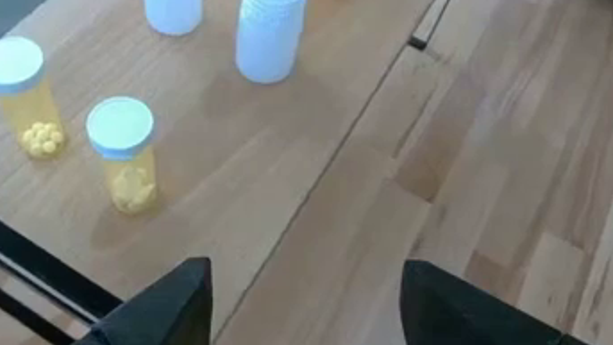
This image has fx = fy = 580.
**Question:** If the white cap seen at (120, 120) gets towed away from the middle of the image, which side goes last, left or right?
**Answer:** Right

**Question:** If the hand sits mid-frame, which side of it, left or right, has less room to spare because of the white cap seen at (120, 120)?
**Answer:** Left

